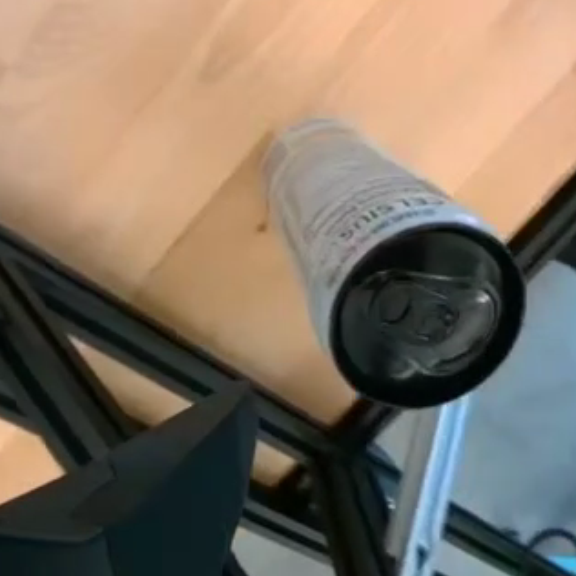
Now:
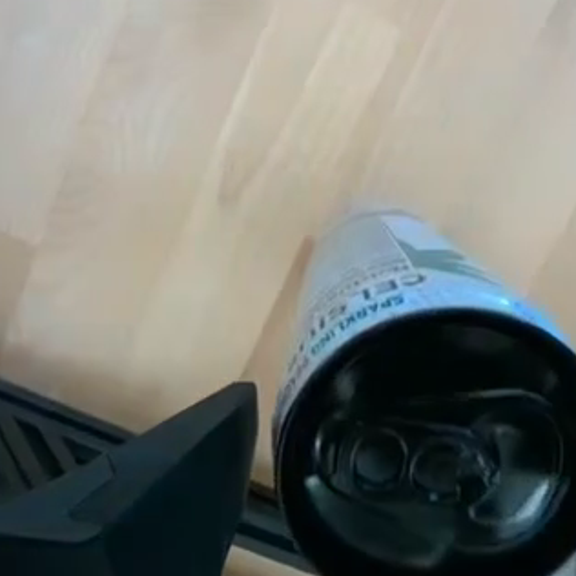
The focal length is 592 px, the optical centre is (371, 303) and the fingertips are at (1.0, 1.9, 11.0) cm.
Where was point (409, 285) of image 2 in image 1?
[435, 204]
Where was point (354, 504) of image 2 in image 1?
[373, 332]
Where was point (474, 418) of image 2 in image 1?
[452, 292]
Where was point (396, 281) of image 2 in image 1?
[425, 199]
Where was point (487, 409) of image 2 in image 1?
[460, 288]
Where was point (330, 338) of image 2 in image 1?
[386, 225]
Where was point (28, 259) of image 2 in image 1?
out of view
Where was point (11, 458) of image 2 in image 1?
out of view
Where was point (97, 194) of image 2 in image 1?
[84, 34]
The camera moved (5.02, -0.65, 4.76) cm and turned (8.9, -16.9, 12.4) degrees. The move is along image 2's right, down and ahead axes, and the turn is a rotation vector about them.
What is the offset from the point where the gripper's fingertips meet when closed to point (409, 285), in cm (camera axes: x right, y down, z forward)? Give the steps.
Match in image 1: (435, 204)
Lens distortion: small
Without the rotation = (435, 204) rotated by (-8.9, 16.9, -12.4) degrees = (605, 261)
Disparity in x = 605 - 409 = 196 px
Pixels from centre = 605 - 371 = 234 px
Depth = (focal length * move right - pixels from centre * move ahead) / disparity = (592 * 5.02 - 234 * 4.76) / 196 = (2971.84 - 1113.84) / 196 = 1858 / 196 = 9.5 cm
Right of the camera = (x - centre x) * depth / focal length = (409 - 371) * 9.5 / 592 = 0.6 cm
Down from the camera = (y - centre y) * depth / focal length = (285 - 303) * 9.5 / 592 = -0.3 cm
Offset = (right, down, depth) - fingertips = (0.6, -0.3, 9.5) - (1.0, 1.9, 11.0) = (-0.4, -2.2, -1.5) cm
If I closed now, would that point be between the fingertips? no
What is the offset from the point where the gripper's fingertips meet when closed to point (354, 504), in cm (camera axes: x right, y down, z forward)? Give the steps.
Match in image 1: (373, 332)
Lens distortion: small
Without the rotation = (373, 332) rotated by (-8.9, 16.9, -12.4) degrees = (571, 408)
Disparity in x = 571 - 354 = 217 px
Pixels from centre = 571 - 371 = 200 px
Depth = (focal length * move right - pixels from centre * move ahead) / disparity = (592 * 5.02 - 200 * 4.76) / 217 = (2971.84 - 952) / 217 = 2019.84 / 217 = 9.3 cm
Right of the camera = (x - centre x) * depth / focal length = (354 - 371) * 9.3 / 592 = -0.3 cm
Down from the camera = (y - centre y) * depth / focal length = (504 - 303) * 9.3 / 592 = 3.2 cm
Offset = (right, down, depth) - fingertips = (-0.3, 3.2, 9.3) - (1.0, 1.9, 11.0) = (-1.3, 1.3, -1.7) cm
If I closed now, would that point be between the fingertips? yes
